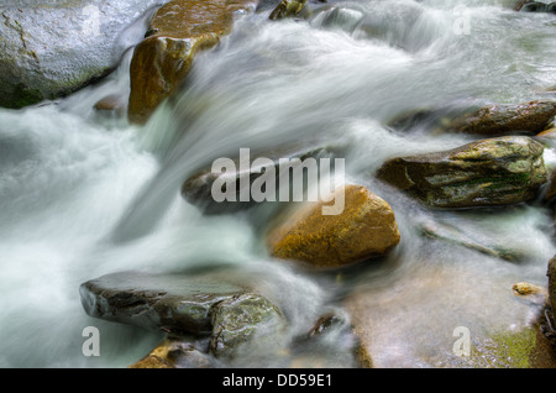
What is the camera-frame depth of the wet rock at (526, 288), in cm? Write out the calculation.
Edges: (511, 289), (544, 289)
Real size parallel to the image plane ≈ 21.1 cm
Size in the image = 544 - 511 = 33 px
Focal length ≈ 420 px
Distance = focal length · real size / size in the image = 420 · 21.1 / 33 = 268.5 cm
